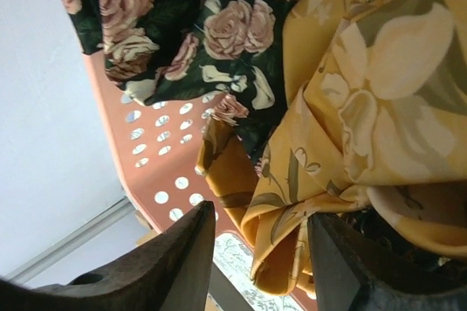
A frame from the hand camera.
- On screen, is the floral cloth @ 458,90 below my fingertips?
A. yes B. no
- B
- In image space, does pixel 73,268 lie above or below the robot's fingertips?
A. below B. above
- A
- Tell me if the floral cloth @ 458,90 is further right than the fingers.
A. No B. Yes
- B
